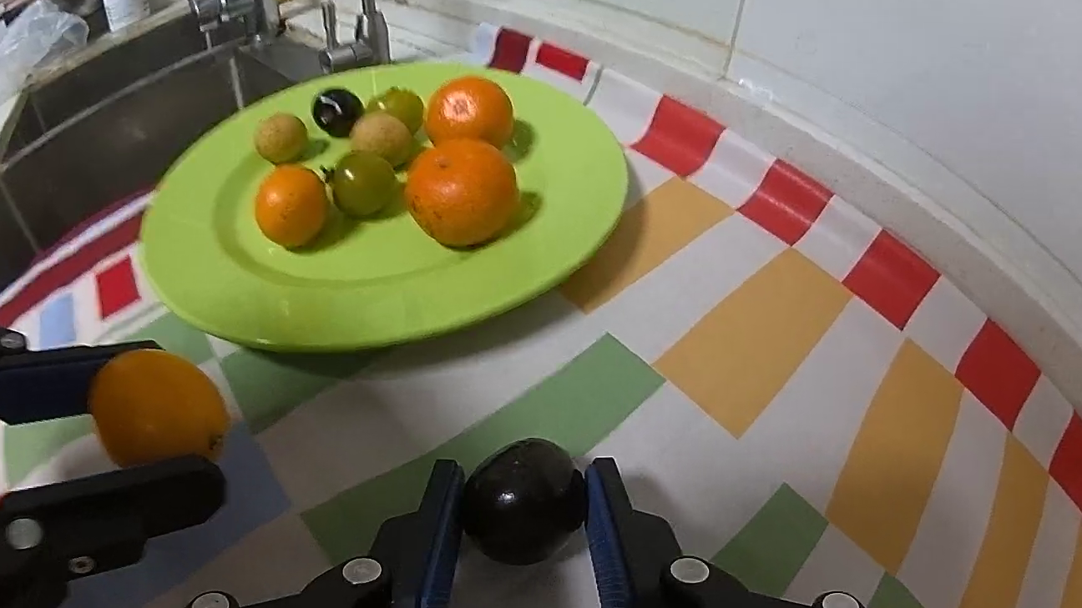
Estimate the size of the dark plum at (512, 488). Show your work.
True size ≈ 2.6 cm
Opposite edges: (485, 458), (561, 543)
Apparent size = √((561 - 485)² + (543 - 458)²) = 114 px
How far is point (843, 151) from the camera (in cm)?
20.2
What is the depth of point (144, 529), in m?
0.079
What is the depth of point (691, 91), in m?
0.246
